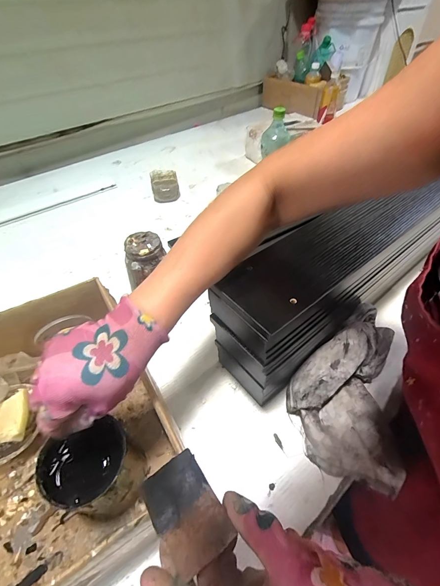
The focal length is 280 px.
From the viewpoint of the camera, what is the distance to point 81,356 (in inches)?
9.13

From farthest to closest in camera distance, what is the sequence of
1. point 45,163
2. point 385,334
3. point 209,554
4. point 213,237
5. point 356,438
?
point 45,163, point 385,334, point 356,438, point 213,237, point 209,554

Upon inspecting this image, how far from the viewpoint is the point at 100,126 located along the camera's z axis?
1.045 meters

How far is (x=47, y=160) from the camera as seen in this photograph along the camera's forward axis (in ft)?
3.516

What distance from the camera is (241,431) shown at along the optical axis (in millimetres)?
400

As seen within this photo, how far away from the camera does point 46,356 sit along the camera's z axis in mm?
236

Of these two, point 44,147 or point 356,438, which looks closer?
point 356,438

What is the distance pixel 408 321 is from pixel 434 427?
101 mm

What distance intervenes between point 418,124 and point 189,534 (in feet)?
1.099

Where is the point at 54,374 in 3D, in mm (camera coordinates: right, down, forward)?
(-130, 64, 223)

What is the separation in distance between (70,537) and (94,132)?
1.190 m

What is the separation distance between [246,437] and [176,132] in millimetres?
1279

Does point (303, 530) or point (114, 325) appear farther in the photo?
point (303, 530)

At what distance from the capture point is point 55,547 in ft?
1.017

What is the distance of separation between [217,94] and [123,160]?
634 millimetres

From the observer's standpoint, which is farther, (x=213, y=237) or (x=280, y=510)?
(x=280, y=510)

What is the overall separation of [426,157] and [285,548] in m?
0.306

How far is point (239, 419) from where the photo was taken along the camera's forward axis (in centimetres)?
41.1

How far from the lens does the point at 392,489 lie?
0.346 meters

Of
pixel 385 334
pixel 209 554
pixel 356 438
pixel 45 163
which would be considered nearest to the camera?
pixel 209 554

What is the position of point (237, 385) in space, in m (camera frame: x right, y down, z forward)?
(0.027, 0.144, 0.441)

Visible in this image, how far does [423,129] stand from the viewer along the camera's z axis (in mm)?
205

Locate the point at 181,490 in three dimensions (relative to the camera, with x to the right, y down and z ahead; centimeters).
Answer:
(-2.9, 14.8, 21.4)
